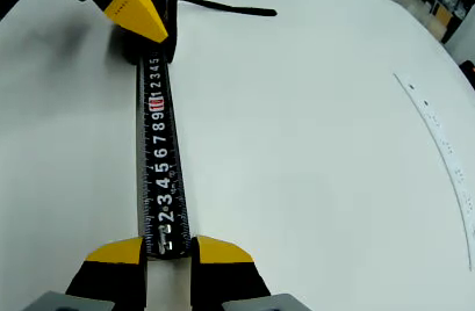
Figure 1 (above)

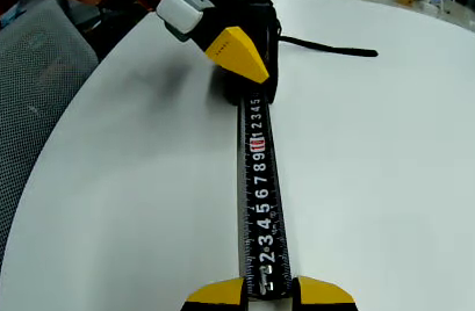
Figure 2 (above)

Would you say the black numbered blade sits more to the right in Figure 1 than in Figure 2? No.
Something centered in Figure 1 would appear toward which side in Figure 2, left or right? Right.
